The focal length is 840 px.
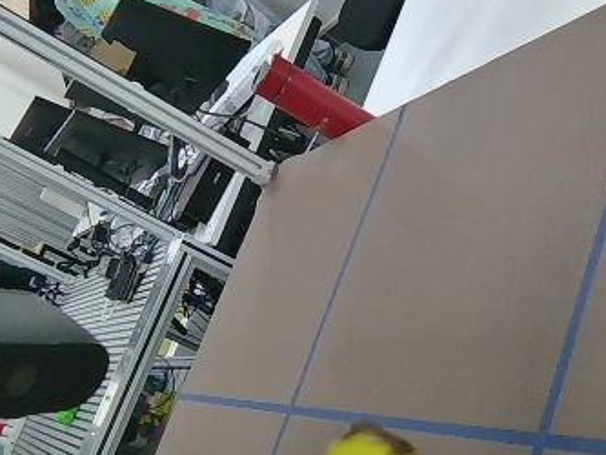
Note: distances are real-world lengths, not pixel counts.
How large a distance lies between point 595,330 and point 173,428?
0.798 meters

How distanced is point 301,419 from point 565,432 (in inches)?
15.30

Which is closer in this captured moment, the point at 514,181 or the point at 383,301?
the point at 514,181

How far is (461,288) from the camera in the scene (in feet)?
2.432

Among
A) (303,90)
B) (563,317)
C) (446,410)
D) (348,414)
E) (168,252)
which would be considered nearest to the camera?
(563,317)

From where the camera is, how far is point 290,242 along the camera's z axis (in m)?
1.166

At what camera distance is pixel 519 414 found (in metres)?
0.596

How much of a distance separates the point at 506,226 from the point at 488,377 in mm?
145

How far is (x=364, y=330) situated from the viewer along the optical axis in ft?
2.816

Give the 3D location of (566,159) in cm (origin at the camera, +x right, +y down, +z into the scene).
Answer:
(21.8, -5.6, 69.7)

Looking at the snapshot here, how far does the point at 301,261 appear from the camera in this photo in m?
1.101

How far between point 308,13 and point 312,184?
110.0 centimetres

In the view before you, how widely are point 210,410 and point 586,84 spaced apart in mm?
662

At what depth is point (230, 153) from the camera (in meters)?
1.342

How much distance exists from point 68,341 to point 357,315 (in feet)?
2.258

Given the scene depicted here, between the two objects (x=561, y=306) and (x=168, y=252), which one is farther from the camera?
(x=168, y=252)

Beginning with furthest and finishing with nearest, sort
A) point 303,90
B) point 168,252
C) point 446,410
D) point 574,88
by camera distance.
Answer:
1. point 168,252
2. point 303,90
3. point 574,88
4. point 446,410

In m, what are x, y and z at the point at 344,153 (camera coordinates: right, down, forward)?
(0.057, -0.099, 1.148)

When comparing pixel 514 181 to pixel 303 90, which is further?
pixel 303 90

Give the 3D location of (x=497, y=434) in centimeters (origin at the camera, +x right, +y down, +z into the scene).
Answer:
(14.3, 15.2, 60.7)

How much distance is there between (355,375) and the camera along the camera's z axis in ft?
2.727

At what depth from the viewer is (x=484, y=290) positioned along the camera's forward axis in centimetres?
70.9

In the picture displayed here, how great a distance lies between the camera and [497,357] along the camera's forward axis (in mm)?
651
